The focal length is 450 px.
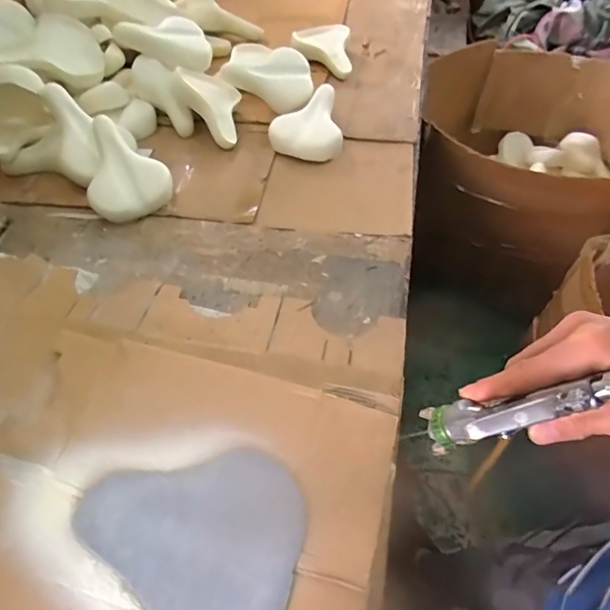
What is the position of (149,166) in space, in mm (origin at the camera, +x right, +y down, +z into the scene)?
(-373, -333, 1094)

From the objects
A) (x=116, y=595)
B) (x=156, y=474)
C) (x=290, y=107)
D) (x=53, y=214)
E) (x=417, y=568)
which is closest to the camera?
(x=116, y=595)

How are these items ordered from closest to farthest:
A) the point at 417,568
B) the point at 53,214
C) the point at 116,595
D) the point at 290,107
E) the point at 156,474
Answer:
the point at 116,595 → the point at 156,474 → the point at 53,214 → the point at 417,568 → the point at 290,107

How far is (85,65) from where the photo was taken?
1300 mm

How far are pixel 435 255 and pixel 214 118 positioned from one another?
870 mm

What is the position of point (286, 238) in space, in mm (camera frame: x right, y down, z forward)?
(-44, -153, 1053)

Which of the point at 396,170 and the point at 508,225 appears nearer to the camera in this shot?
the point at 396,170

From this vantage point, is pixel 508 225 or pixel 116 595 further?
pixel 508 225

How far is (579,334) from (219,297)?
0.713 m

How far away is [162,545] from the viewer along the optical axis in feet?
2.002

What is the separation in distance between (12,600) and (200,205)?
0.832m

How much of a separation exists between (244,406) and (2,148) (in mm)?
974

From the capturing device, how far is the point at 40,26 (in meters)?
1.242

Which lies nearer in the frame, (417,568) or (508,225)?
(417,568)

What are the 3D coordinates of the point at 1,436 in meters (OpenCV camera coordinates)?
(-0.478, 0.208, 0.716)

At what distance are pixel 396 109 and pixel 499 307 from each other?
0.771m

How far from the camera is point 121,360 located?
78.1 cm

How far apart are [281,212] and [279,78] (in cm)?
45.6

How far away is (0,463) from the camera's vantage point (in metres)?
0.670

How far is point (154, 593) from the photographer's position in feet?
1.893

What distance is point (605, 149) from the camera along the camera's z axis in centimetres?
193.6

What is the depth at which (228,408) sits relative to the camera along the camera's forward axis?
0.709 metres

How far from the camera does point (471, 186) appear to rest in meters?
1.392
